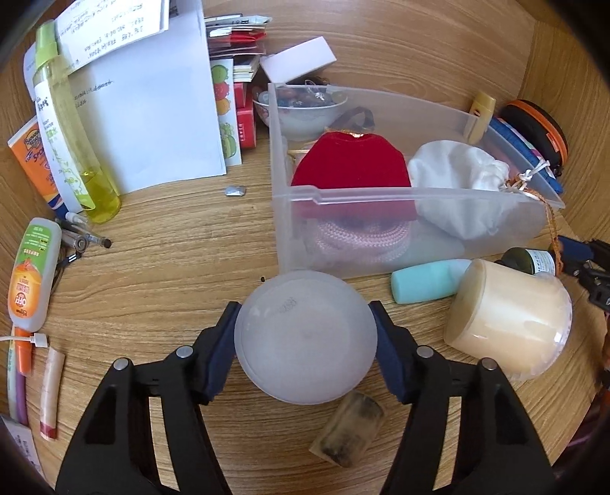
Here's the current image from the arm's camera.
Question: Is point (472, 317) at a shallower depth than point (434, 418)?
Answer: No

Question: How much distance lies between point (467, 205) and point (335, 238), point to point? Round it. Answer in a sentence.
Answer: Point (467, 205) and point (335, 238) sit about 3 inches from each other.

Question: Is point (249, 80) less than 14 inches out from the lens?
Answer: Yes

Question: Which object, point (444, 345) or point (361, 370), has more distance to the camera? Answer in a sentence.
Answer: Of point (444, 345) and point (361, 370), the more distant from the viewpoint is point (444, 345).

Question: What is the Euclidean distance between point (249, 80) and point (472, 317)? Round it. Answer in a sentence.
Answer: From point (249, 80) to point (472, 317) it is 9 inches.

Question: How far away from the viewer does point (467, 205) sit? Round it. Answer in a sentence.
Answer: The camera sees point (467, 205) at a depth of 4 inches.

